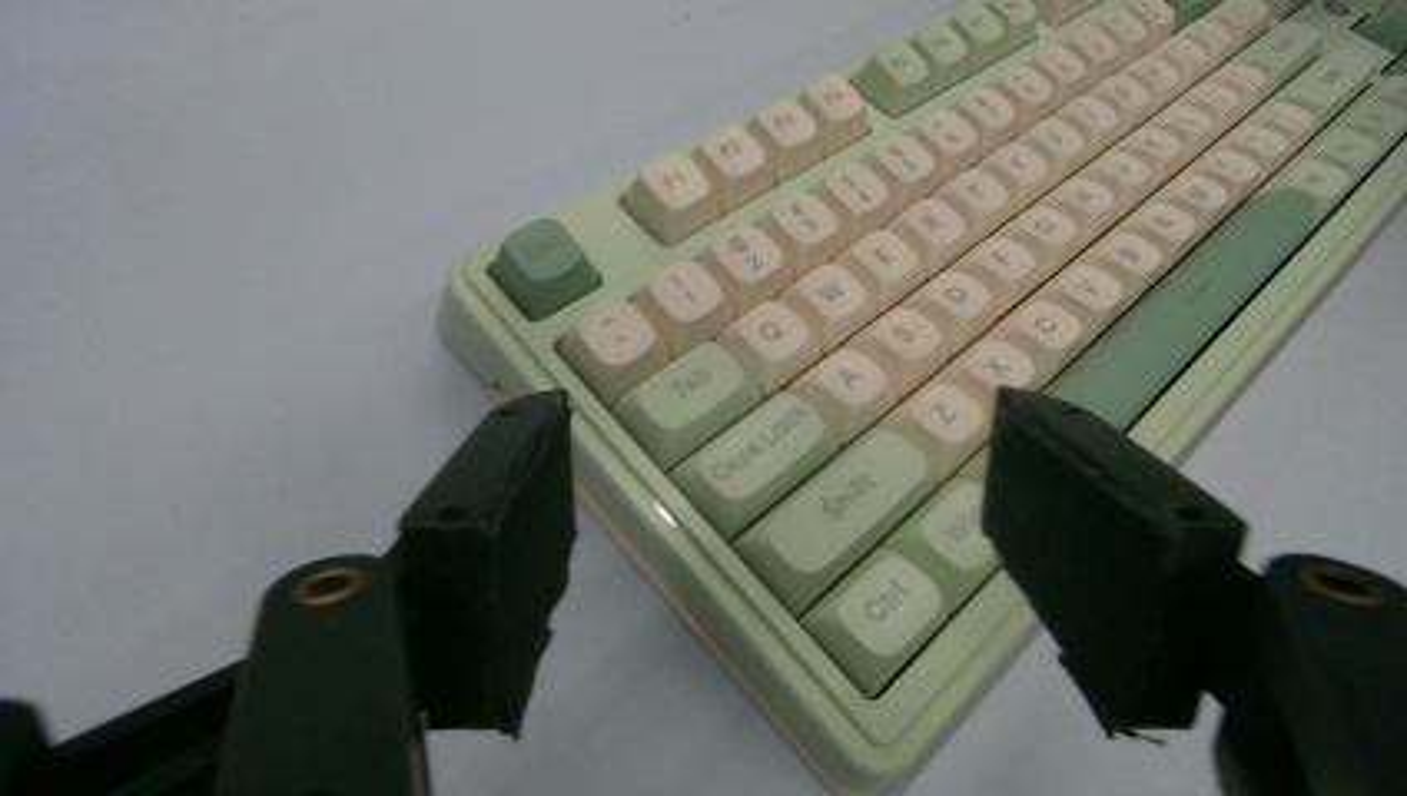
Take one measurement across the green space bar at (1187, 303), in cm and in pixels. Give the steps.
Physical size ≈ 1.7 cm
Edge pixels: (1165, 280), (1216, 332)
Size in pixels = √((1216 - 1165)² + (332 - 280)²) = 73 px
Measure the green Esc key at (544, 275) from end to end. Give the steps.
Physical size ≈ 1.9 cm
Edge pixels: (514, 232), (564, 302)
Size in pixels = √((564 - 514)² + (302 - 232)²) = 86 px
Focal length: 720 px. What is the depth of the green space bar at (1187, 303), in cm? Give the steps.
Depth = focal length × physical size / size in pixels = 720 × 1.7 / 73 = 16.8 cm
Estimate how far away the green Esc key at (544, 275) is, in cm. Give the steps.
Depth = focal length × physical size / size in pixels = 720 × 1.9 / 86 = 15.9 cm
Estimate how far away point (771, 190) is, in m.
0.187
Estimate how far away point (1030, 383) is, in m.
0.157
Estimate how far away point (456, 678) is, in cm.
6.9
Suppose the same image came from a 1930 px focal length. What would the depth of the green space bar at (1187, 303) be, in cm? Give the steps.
Depth = focal length × physical size / size in pixels = 1930 × 1.7 / 73 = 44.9 cm
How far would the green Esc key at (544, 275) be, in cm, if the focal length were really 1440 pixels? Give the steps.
Depth = focal length × physical size / size in pixels = 1440 × 1.9 / 86 = 31.8 cm
